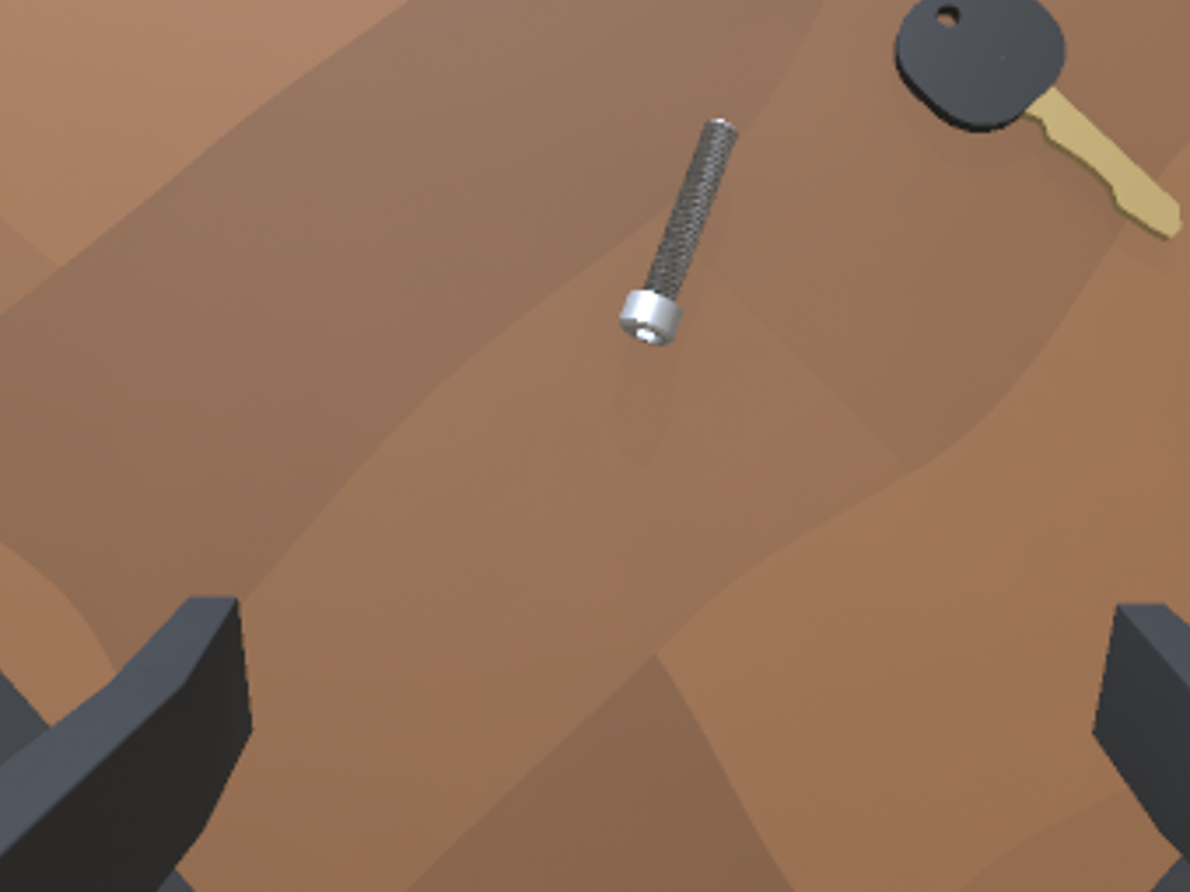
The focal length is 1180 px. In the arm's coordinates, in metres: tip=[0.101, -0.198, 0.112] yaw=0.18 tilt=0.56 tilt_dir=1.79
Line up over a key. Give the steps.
Key: at (1013, 82)
Where the gripper would land: (666, 674)
Error right in the image ≈ 0.059 m
Error up in the image ≈ 0.098 m
Image right, in the arm's axes = (cos(yaw), sin(yaw)) = (cos(0.18), sin(0.18)) = (0.984, 0.179)
Image up, in the arm's axes = (-sin(yaw), cos(yaw)) = (-0.179, 0.984)
Move = error right × image right + error up × image up = 0.059 × (0.984, 0.179) + 0.098 × (-0.179, 0.984) = (0.041, 0.107) m
Goal = tip + move = (0.101, -0.198) + (0.041, 0.107) = (0.142, -0.091) m
Distance to move = √(0.041² + 0.107²) = 0.115 m
Lined up before moving (within 0.02 m)? 0.115 ≥ 0.02, so no
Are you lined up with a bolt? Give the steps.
Bolt: at (680, 239)
Where the gripper would land: (666, 674)
Error right in the image ≈ 0.002 m
Error up in the image ≈ 0.069 m
Image right, in the arm's axes = (cos(yaw), sin(yaw)) = (cos(0.18), sin(0.18)) = (0.984, 0.179)
Image up, in the arm's axes = (-sin(yaw), cos(yaw)) = (-0.179, 0.984)
Move = error right × image right + error up × image up = 0.002 × (0.984, 0.179) + 0.069 × (-0.179, 0.984) = (-0.010, 0.068) m
Goal = tip + move = (0.101, -0.198) + (-0.010, 0.068) = (0.091, -0.130) m
Distance to move = √((-0.010)² + 0.068²) = 0.069 m
Lined up (within 0.02 m)? 0.069 ≥ 0.02, so no
